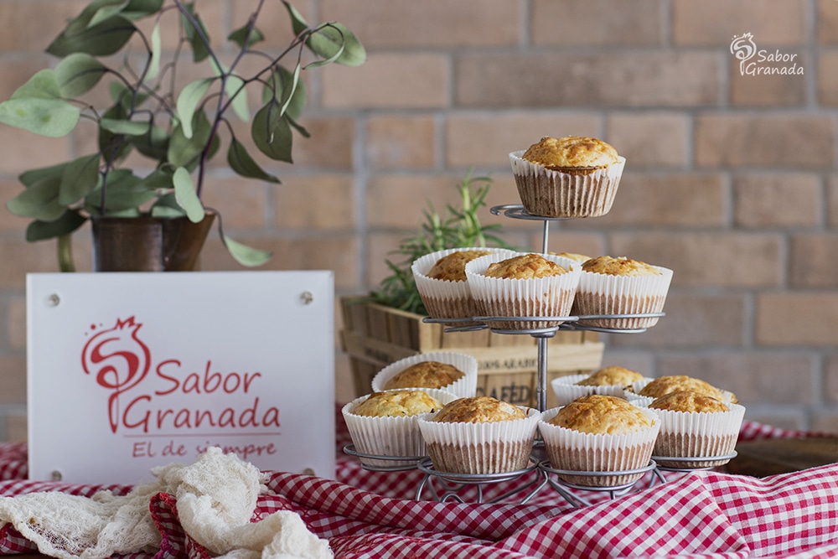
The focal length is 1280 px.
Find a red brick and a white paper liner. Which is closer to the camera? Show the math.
Red brick: pixel (587, 80), depth ≈ 128.0 cm
White paper liner: pixel (480, 444), depth ≈ 75.8 cm
Depths: 75.8 < 128.0
Closer to the camera: white paper liner
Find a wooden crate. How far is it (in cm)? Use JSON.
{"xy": [489, 350], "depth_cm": 94.9}
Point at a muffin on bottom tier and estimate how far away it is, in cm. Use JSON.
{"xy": [599, 439], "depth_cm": 74.8}
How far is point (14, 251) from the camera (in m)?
1.290
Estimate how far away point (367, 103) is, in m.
1.280
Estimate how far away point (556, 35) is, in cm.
127.6
